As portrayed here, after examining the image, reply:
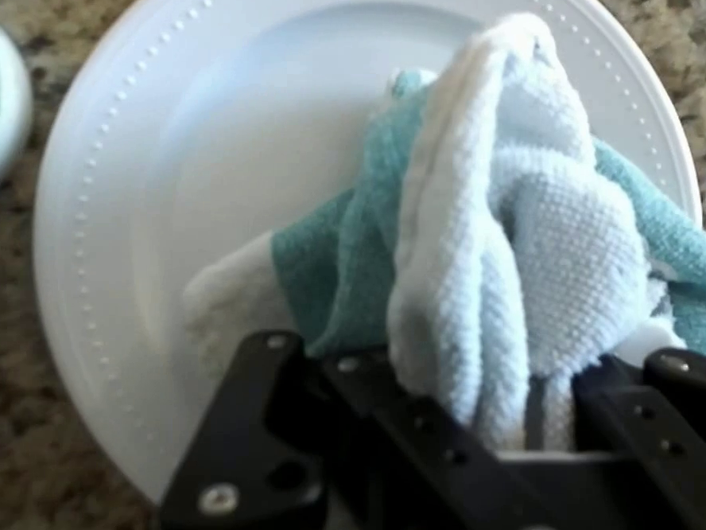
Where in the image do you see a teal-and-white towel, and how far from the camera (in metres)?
(555, 266), 0.112 metres

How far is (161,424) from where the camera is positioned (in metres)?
0.16

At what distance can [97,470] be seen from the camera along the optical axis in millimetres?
172

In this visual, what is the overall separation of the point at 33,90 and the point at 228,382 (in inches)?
4.28

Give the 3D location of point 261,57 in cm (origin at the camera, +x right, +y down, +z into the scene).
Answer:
(-2.5, -5.8, 16.5)

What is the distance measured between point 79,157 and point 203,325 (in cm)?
5.7

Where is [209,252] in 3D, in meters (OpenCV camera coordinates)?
(-0.040, -0.004, 0.169)

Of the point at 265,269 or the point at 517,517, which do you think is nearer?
the point at 517,517

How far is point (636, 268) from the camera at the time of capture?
11.3cm

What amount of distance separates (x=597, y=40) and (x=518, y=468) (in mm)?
139

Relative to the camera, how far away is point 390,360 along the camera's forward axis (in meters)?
0.12

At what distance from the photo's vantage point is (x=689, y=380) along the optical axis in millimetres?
110

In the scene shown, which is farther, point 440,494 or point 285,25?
point 285,25

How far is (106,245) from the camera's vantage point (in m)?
0.16

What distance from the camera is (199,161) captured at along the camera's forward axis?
16.8 cm

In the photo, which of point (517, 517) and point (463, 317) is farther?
point (463, 317)

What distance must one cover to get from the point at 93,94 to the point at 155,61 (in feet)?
0.06

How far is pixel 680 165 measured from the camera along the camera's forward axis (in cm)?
16.9
